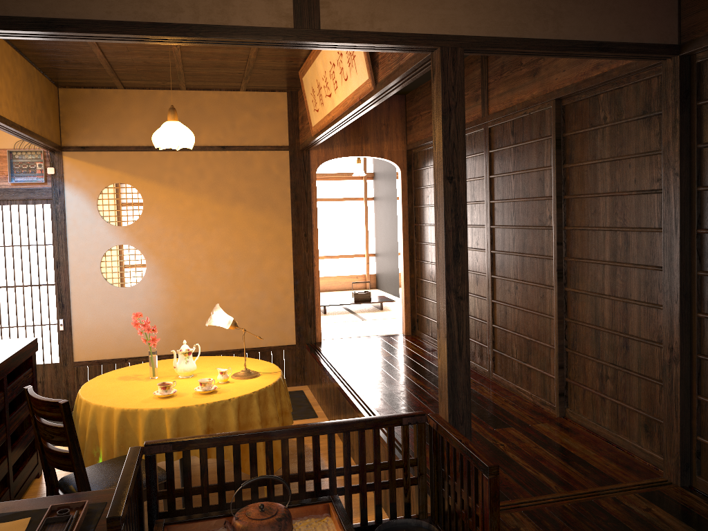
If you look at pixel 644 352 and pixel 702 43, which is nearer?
pixel 702 43

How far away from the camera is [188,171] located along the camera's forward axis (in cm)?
604

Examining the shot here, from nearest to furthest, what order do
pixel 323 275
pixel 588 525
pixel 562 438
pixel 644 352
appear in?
pixel 588 525 < pixel 644 352 < pixel 562 438 < pixel 323 275

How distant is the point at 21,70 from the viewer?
4577 mm

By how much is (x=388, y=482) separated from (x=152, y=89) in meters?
4.72

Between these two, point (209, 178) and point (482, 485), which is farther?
point (209, 178)

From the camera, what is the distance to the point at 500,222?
4601 millimetres

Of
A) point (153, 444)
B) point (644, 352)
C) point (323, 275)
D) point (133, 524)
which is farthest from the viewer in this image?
point (323, 275)

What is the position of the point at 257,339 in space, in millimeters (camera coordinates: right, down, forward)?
(-988, 943, 6275)

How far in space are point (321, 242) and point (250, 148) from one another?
882 cm

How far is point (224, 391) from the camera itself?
3.80 m

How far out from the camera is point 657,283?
10.1ft

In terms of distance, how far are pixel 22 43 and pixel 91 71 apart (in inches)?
34.0

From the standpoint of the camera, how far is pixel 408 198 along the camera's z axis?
658 cm

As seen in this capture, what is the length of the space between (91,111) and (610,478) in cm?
527

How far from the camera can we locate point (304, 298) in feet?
20.9

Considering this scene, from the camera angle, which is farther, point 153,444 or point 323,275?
point 323,275

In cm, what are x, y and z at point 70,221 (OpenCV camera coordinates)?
(-268, -25, 581)

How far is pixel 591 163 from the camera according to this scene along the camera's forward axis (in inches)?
139

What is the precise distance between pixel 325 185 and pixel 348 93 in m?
11.0

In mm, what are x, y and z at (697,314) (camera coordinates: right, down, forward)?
(1575, 305, 2812)

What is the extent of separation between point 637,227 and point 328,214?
11999 mm

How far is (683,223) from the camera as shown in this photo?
2.82 m
